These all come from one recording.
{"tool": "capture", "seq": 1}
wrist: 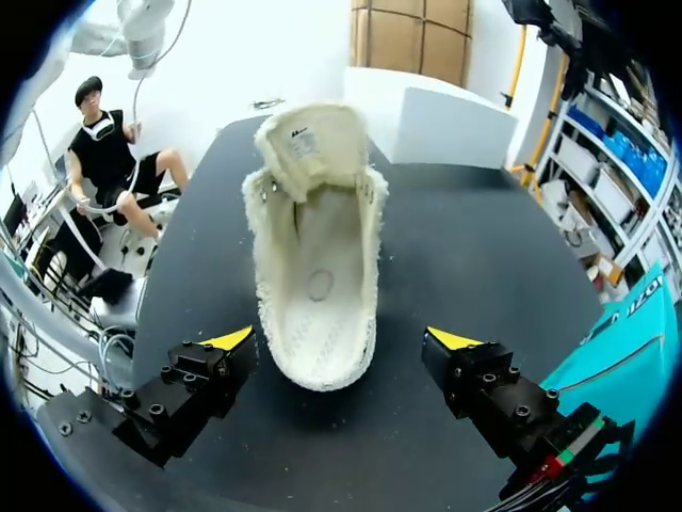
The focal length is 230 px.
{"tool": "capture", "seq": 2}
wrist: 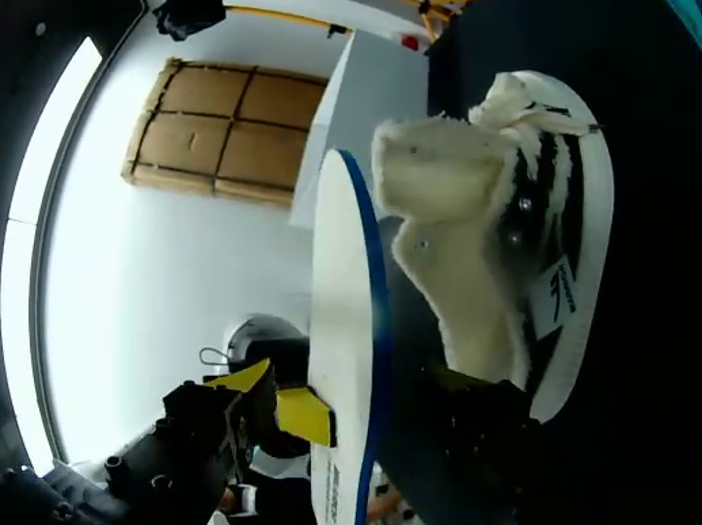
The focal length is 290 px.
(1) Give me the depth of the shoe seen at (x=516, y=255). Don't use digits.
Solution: eleven centimetres
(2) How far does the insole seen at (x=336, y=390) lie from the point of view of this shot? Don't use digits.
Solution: eleven centimetres
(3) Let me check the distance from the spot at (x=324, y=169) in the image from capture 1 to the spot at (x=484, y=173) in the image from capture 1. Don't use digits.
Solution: thirty-seven centimetres
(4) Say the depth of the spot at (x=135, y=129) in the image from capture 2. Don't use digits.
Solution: one hundred seventeen centimetres
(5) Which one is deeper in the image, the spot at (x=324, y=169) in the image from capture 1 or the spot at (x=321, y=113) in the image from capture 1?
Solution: the spot at (x=324, y=169) in the image from capture 1
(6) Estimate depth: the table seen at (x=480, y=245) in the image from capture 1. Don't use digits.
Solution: twenty-five centimetres
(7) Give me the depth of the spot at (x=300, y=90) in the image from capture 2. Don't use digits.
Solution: one hundred forty-one centimetres
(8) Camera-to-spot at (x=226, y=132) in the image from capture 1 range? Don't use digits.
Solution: forty-eight centimetres
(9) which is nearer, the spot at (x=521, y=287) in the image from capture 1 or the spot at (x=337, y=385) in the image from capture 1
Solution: the spot at (x=337, y=385) in the image from capture 1
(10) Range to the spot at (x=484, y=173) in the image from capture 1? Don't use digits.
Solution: thirty-eight centimetres
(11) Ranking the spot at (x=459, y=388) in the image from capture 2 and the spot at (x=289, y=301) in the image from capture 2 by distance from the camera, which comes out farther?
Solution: the spot at (x=289, y=301) in the image from capture 2
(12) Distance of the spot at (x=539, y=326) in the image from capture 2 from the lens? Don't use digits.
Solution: twelve centimetres
